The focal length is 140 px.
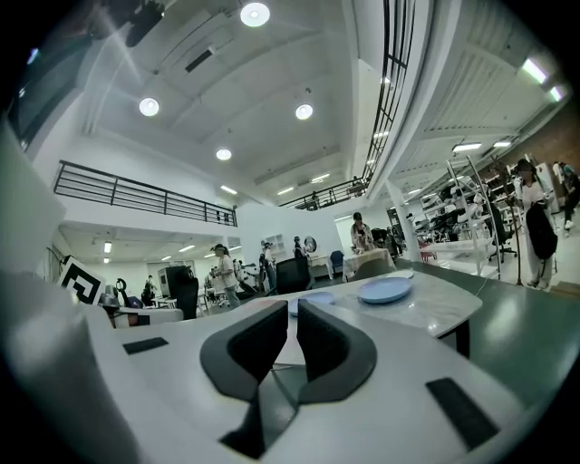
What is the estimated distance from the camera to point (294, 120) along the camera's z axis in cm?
412.3

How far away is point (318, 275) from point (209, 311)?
338.3 centimetres

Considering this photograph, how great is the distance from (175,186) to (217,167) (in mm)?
2305

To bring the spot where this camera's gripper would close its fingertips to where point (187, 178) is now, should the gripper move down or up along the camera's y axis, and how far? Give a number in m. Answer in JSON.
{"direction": "up", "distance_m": 1.945}

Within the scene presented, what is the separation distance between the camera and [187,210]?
366.6cm

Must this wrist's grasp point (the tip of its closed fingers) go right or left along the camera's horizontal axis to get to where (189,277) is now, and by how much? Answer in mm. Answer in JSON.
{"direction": "left", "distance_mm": 1021}

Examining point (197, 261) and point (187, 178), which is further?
point (197, 261)

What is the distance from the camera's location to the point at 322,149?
5.92 m

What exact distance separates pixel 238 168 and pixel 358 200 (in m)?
5.56

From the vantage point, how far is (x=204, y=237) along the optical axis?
4.17 meters

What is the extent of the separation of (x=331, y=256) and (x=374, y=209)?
3.34 meters

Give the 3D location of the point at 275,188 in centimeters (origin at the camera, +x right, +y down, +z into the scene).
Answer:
(-105.7, -277.3, 825.7)

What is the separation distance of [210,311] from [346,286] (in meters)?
3.87

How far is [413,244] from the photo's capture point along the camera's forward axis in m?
2.68

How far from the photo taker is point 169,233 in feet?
9.88

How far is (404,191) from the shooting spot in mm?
4415

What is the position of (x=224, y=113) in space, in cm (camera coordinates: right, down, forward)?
(-214.6, -376.9, 325.0)

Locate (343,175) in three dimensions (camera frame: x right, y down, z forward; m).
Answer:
(3.370, -3.704, 8.167)

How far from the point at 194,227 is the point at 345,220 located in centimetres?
555.4

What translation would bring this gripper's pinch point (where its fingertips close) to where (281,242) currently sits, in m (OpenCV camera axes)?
(-0.354, 0.292, 4.522)

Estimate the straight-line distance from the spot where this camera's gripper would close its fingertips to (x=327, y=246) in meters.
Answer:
4.33

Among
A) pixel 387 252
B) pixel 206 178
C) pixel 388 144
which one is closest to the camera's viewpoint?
pixel 387 252

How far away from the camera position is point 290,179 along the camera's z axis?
7.78 m

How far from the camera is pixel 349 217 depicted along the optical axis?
17.918ft

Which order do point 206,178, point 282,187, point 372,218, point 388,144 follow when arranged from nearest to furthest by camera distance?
point 388,144 < point 206,178 < point 372,218 < point 282,187

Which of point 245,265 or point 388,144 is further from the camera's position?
point 245,265

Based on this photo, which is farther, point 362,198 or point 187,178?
point 362,198
